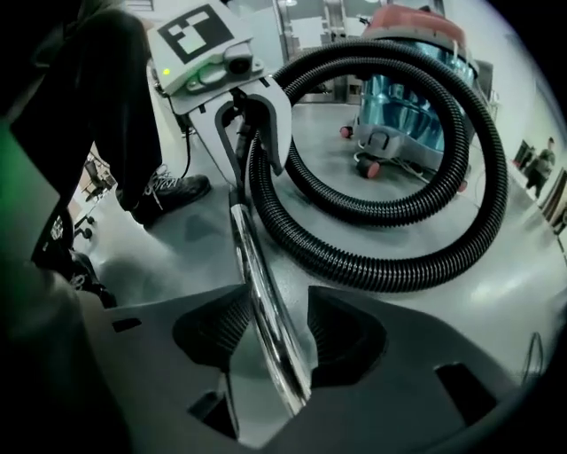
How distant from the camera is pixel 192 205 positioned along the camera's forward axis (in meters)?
0.327

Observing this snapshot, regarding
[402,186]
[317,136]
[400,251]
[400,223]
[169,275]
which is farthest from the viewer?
[317,136]

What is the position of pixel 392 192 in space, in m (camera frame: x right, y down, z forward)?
(0.252, -0.064, 0.243)

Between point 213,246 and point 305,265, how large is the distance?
0.172 metres

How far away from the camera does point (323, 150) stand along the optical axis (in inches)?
16.31

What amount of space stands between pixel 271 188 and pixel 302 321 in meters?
0.197

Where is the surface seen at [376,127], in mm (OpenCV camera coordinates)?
(222, -215, 227)

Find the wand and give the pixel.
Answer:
[258,276]

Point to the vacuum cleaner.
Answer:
(412, 98)

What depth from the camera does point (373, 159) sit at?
24.6 centimetres

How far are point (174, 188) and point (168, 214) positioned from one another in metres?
0.084

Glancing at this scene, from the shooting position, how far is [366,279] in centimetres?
12.7

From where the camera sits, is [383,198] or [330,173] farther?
[330,173]

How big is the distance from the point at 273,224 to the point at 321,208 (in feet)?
0.330

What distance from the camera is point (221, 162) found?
0.131 metres

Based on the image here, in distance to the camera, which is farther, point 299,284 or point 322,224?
point 322,224

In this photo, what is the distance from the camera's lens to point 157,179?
27.7 centimetres

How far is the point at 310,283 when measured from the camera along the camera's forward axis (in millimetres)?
170

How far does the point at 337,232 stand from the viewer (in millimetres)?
211
